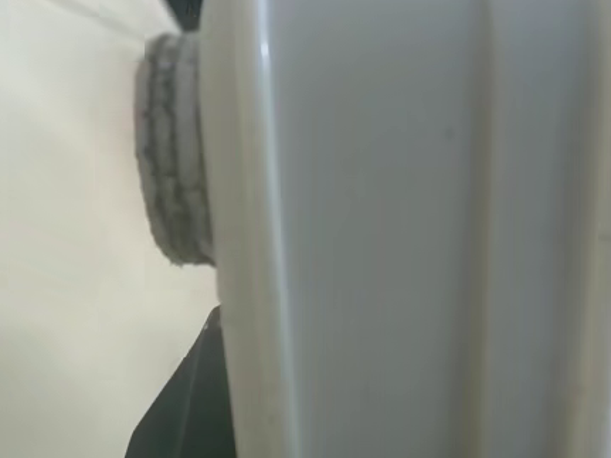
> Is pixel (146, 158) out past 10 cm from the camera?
No.
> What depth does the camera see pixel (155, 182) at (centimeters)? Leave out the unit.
5.8
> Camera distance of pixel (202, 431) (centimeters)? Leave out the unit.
6.0
